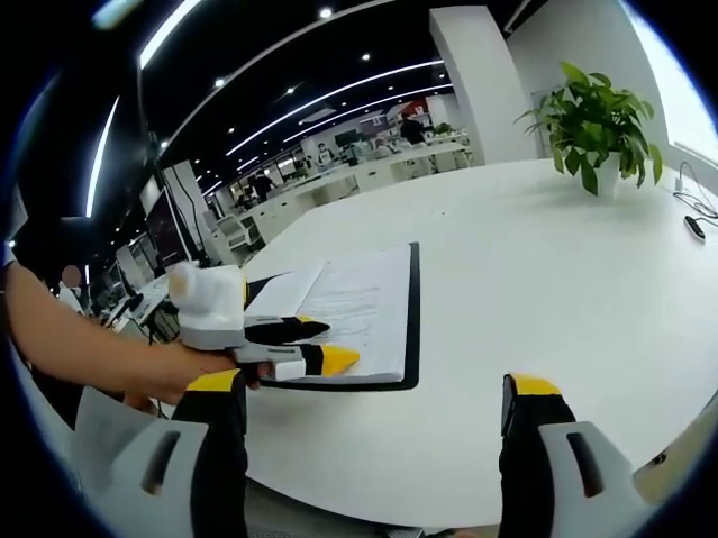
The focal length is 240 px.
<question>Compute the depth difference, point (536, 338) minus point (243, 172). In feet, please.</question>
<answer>Approx. -16.6 ft</answer>
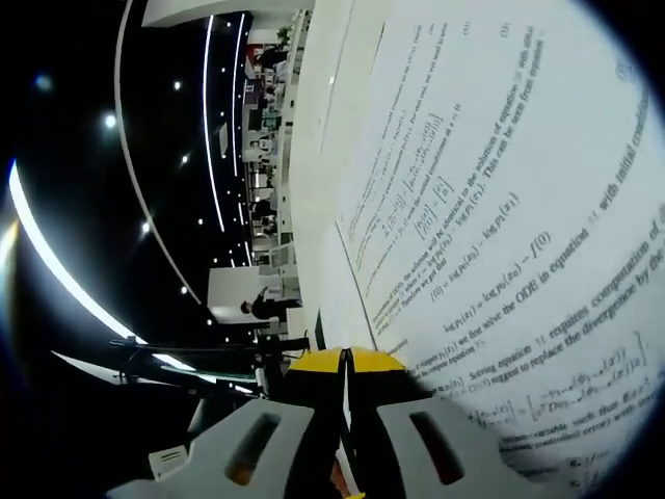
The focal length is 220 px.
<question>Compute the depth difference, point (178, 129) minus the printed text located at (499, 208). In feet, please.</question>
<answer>Approx. 8.8 ft</answer>
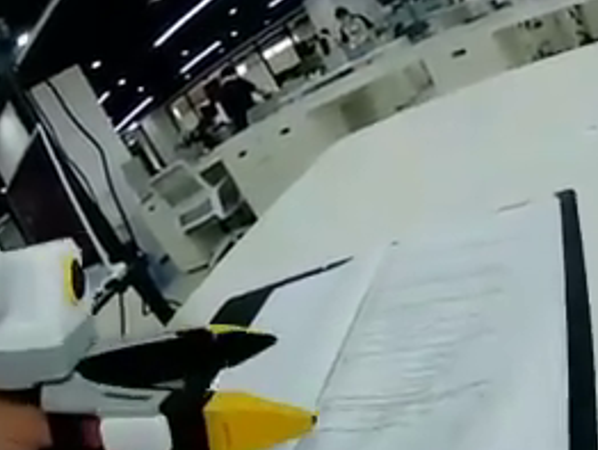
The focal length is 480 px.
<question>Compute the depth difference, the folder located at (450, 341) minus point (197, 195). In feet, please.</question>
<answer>Approx. -10.3 ft</answer>
